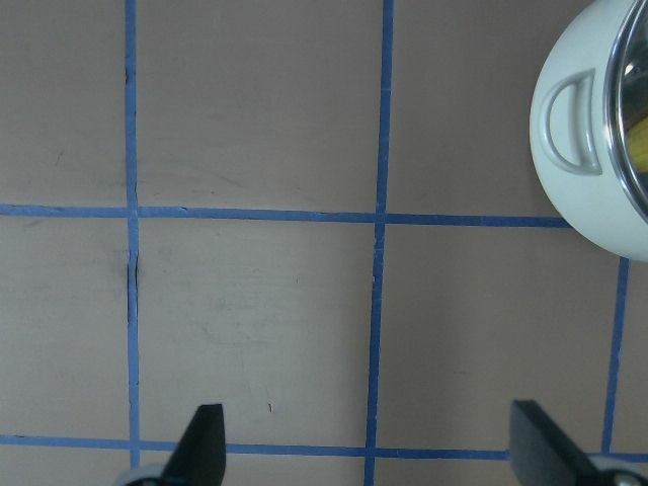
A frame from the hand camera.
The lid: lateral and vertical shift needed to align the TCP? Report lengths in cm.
18.3 cm to the right, 13.1 cm up
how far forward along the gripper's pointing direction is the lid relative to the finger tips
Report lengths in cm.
about 16.2 cm
